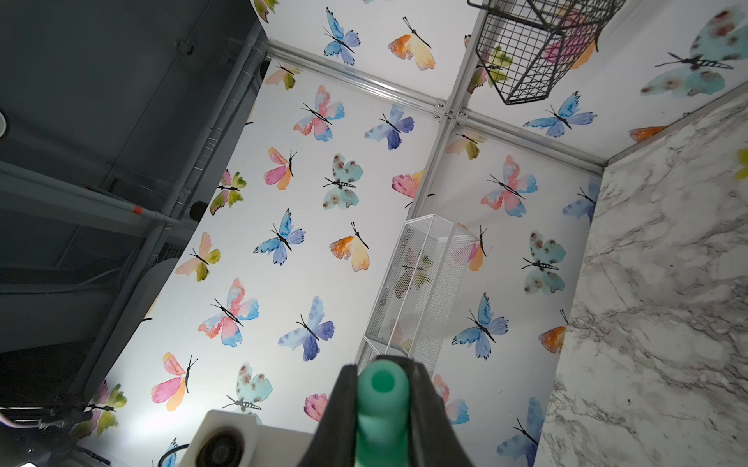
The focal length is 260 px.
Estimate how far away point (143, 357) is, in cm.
61.9
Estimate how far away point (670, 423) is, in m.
0.325
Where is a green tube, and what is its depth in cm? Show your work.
Position in the image: (383, 391)
Edges: (358, 412), (408, 414)
Span in the image = √((408 − 358)² + (414 − 412)²) = 50 px
True span ≈ 1.5 cm
Depth = focal length × true span ÷ span in the image = 260 × 1.5 ÷ 50 = 7.8 cm
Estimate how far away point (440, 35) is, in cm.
52.7
